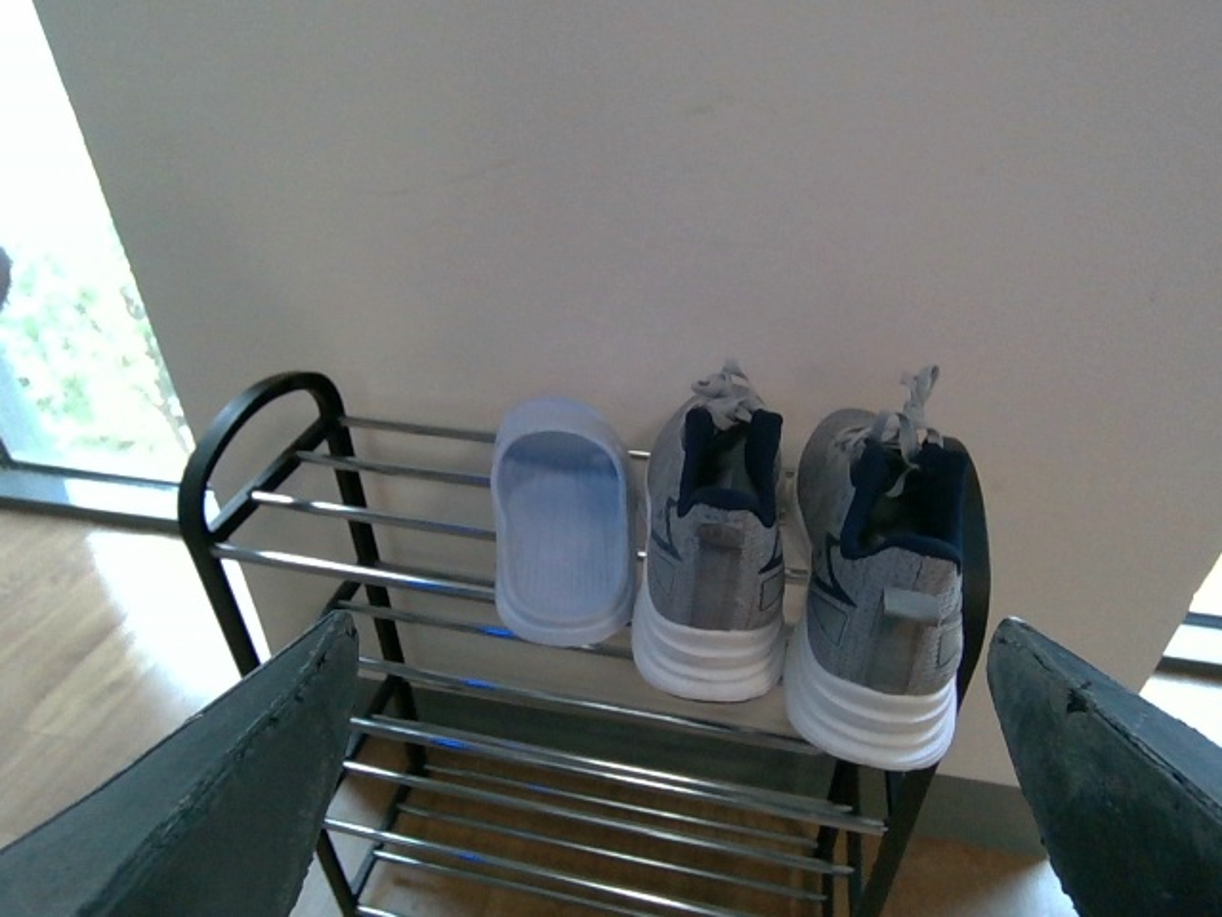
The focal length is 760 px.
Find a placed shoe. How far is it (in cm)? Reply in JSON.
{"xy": [707, 619], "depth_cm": 38.2}
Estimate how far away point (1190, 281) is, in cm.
47.6
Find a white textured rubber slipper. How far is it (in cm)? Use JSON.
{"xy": [562, 486], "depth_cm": 48.5}
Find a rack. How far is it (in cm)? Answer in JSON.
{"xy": [443, 797], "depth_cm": 94.5}
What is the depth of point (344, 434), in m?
0.63
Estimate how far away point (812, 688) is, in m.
0.37
